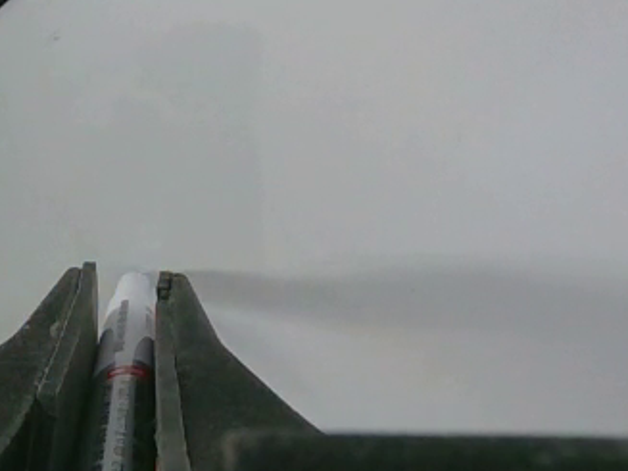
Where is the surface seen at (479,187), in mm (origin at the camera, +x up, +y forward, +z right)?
(12, 209, 38)

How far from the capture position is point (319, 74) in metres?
0.20

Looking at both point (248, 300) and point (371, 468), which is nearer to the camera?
point (371, 468)

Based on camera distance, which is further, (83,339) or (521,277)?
(521,277)

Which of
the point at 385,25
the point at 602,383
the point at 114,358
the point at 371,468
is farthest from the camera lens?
the point at 602,383

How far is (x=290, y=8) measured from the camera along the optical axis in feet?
0.64

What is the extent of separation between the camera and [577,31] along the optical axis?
0.21m

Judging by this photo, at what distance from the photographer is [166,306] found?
0.411 ft

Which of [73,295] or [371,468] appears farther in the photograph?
[73,295]

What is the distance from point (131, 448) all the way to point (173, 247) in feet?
0.37

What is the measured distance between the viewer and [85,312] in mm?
121

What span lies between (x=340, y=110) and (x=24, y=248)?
8.4 centimetres

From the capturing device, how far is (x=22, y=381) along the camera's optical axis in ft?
0.30

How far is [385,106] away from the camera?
0.20m

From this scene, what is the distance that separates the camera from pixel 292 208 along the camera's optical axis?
204 millimetres

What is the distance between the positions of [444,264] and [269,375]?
0.167 feet

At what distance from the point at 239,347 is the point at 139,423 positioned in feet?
0.37

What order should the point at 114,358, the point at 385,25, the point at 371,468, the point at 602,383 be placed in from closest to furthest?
the point at 371,468 → the point at 114,358 → the point at 385,25 → the point at 602,383

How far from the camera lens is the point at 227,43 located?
19.4 cm

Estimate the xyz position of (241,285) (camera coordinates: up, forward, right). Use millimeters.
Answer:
(-12, 206, -19)

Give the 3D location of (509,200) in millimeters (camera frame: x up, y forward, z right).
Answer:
(9, 211, 45)
